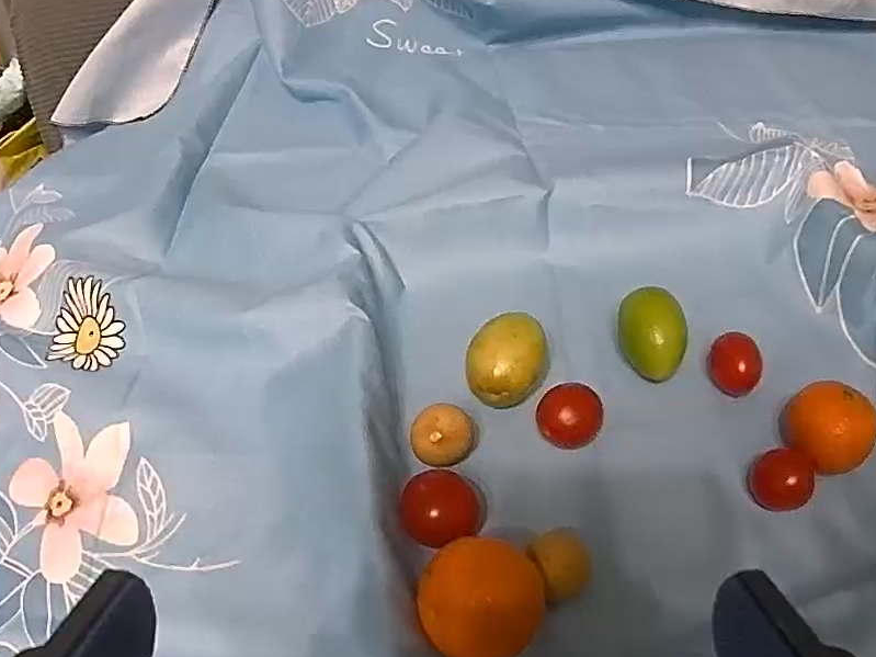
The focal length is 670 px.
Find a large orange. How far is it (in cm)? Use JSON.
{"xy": [481, 599], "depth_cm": 21.5}
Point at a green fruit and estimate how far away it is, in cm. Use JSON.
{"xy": [651, 333], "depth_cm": 29.3}
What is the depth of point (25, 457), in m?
0.307
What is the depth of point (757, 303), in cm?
32.9
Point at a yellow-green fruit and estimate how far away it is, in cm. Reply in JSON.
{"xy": [507, 359], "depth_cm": 29.0}
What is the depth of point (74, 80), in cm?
51.3
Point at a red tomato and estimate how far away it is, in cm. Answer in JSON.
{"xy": [441, 507], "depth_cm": 25.3}
